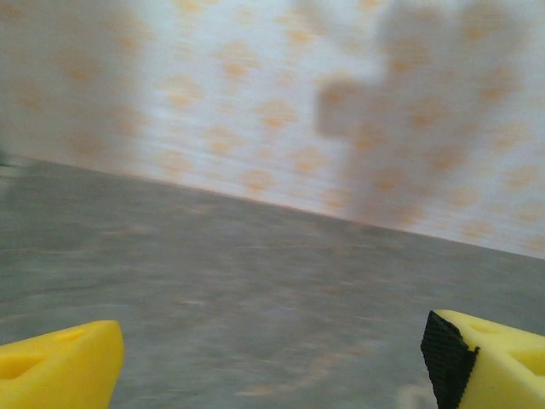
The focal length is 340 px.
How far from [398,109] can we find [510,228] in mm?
356

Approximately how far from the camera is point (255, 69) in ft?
1.498

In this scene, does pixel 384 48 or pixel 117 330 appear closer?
pixel 117 330

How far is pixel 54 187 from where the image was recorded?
49.4 centimetres

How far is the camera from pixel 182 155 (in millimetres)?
543

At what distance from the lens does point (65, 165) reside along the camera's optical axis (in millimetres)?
537

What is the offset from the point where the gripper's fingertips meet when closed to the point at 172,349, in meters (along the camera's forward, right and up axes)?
(0.267, -0.105, -0.122)

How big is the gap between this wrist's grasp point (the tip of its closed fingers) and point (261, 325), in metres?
0.335

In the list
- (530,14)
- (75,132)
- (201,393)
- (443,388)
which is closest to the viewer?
(443,388)

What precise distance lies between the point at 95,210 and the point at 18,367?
17.91 inches

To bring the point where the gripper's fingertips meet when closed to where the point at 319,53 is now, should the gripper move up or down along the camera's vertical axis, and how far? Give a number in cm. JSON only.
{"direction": "up", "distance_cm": 23.6}

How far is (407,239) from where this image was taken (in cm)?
61.6

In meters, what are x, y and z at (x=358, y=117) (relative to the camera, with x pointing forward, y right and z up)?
(0.497, 0.135, 0.131)

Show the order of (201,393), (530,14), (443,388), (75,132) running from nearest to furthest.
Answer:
(443,388), (201,393), (530,14), (75,132)

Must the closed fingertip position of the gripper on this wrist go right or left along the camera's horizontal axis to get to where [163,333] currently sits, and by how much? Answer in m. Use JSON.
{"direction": "left", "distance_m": 0.118}

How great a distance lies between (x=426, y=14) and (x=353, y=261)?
35.4 centimetres

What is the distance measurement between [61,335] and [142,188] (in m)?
0.486

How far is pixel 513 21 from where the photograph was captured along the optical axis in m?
0.416

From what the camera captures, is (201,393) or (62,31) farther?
(62,31)

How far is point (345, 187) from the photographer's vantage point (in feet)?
1.890

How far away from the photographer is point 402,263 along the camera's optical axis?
561 mm

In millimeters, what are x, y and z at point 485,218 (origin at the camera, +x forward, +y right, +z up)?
(617, 404, -25)

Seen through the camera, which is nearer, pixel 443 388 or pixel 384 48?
pixel 443 388

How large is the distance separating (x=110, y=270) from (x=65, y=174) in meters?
0.208

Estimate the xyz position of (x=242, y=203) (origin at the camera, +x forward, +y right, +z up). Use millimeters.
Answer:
(576, -45, 4)

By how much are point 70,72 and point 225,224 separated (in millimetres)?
306

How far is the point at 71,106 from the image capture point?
49.3cm
